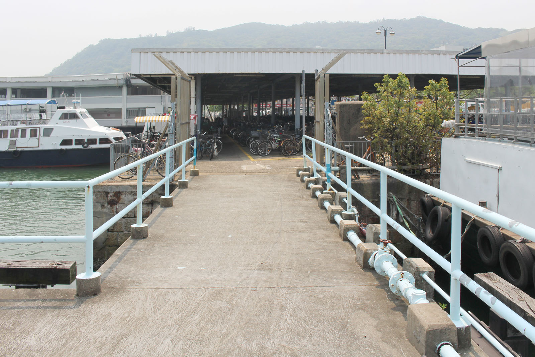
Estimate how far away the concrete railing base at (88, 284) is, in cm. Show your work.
Opposite edges: (76, 284), (100, 284)
Real span ≈ 22.4 cm
Span in the image = 100 - 76 = 24 px
Focal length ≈ 460 px
Distance = focal length * real span / span in the image = 460 * 22.4 / 24 = 429.3 cm
